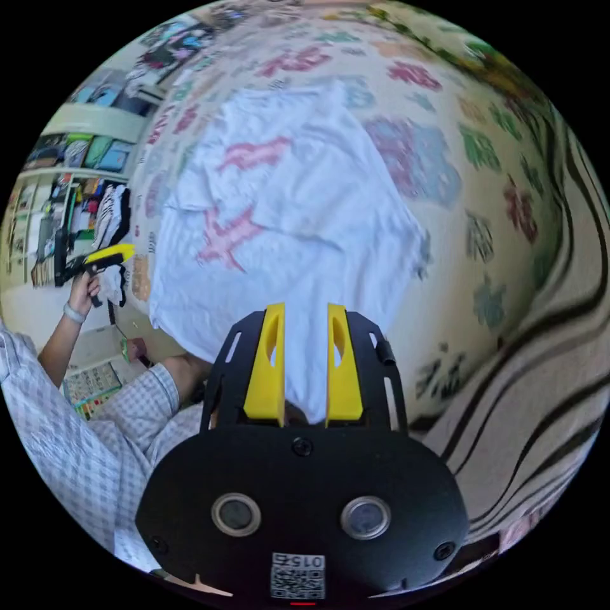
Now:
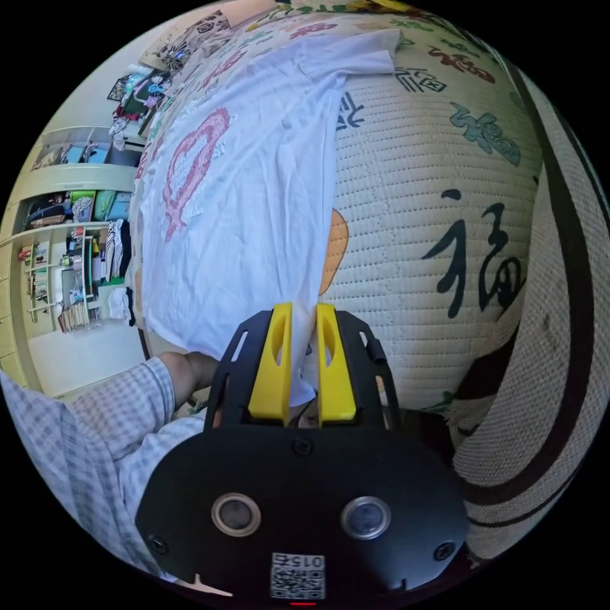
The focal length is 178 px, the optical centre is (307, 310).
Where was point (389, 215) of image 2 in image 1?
[404, 345]
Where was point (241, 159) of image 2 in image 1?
[322, 249]
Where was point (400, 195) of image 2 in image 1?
[414, 337]
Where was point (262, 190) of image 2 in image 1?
[337, 294]
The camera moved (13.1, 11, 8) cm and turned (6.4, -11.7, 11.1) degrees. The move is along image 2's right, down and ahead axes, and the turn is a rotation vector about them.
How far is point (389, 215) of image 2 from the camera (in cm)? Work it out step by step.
In image 1: (404, 345)
Lens distortion: too large to triangulate
Estimated depth ≈ 11.1 cm
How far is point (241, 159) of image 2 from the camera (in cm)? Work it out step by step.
In image 1: (322, 249)
Lens distortion: too large to triangulate
Estimated depth ≈ 15.5 cm
